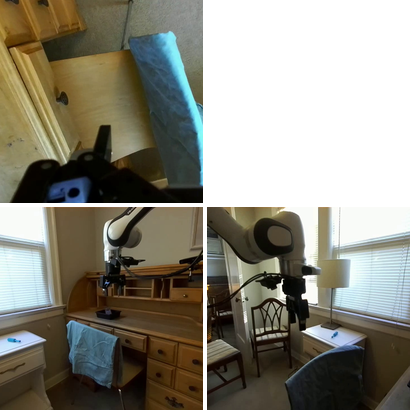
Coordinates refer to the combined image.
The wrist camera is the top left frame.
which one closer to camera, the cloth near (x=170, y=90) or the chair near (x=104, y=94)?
the cloth

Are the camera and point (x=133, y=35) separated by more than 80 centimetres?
yes

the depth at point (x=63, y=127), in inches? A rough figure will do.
21 inches

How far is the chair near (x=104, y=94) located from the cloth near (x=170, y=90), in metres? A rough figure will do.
0.41 metres

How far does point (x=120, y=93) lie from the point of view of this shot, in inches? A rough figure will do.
31 inches

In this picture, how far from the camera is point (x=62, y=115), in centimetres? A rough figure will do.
54 centimetres

